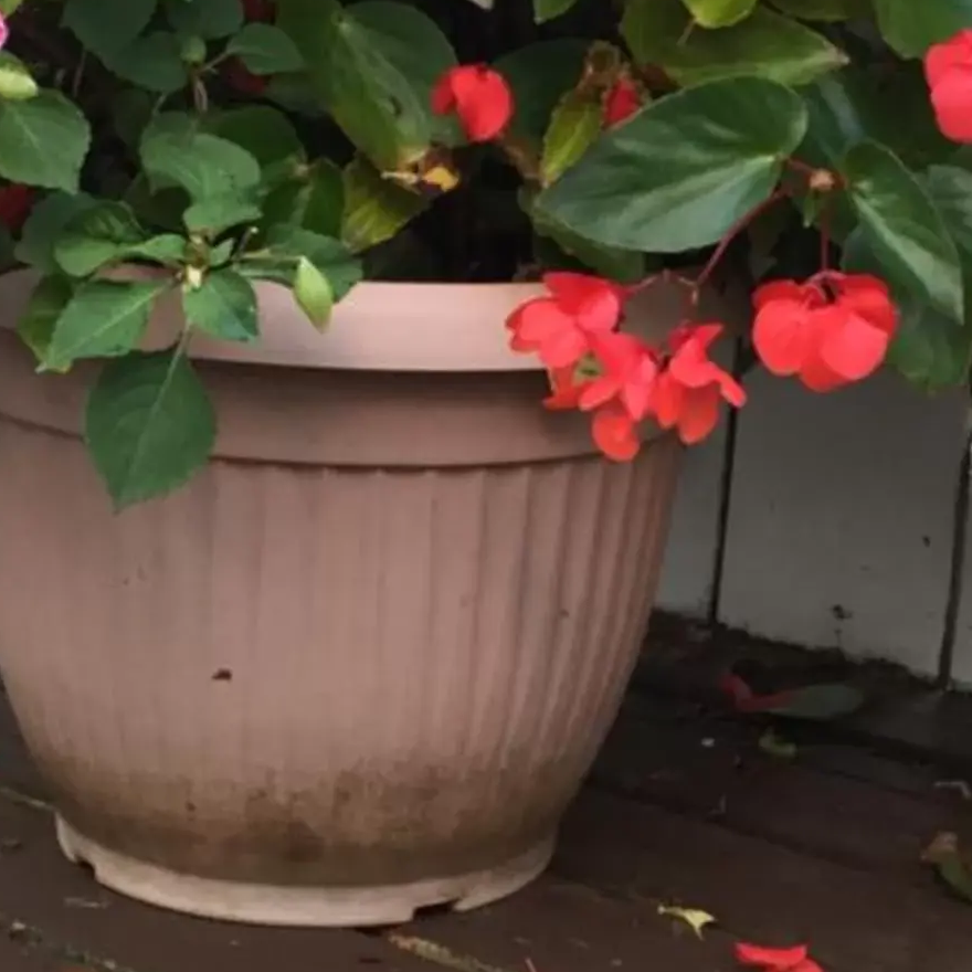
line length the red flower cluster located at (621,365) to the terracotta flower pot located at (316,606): 0.6 feet
